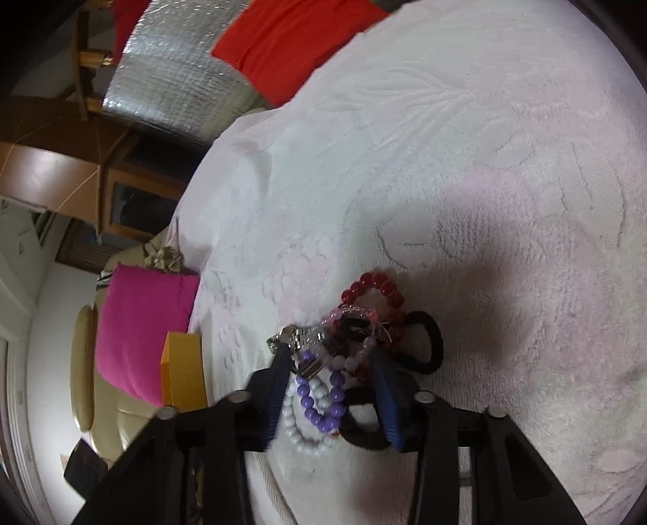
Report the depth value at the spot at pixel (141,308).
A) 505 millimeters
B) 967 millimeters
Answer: A
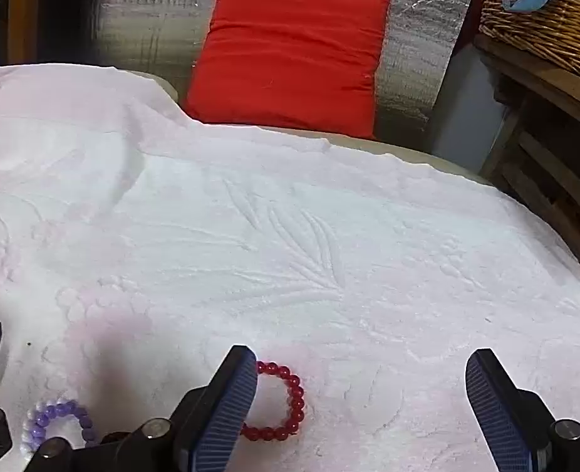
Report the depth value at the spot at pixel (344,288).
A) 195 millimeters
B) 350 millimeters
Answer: B
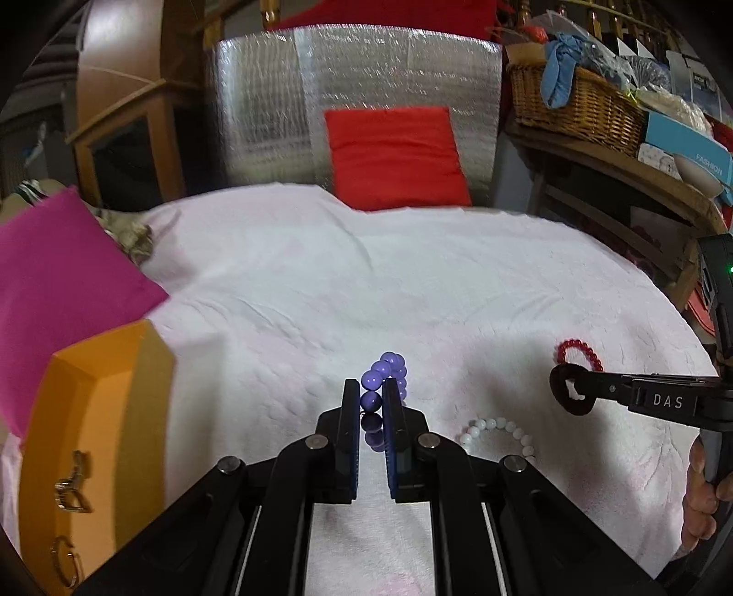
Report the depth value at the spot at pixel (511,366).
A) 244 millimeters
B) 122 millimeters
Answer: A
